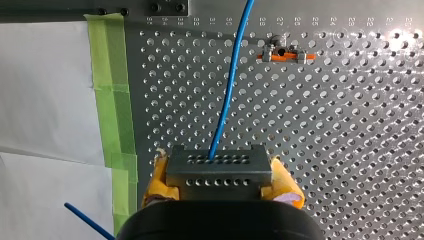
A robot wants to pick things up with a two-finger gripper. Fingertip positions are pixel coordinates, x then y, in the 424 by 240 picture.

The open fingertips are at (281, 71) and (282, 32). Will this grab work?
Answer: Yes

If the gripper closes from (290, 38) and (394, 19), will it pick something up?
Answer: No

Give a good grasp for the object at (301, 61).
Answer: [[281, 72], [285, 30]]

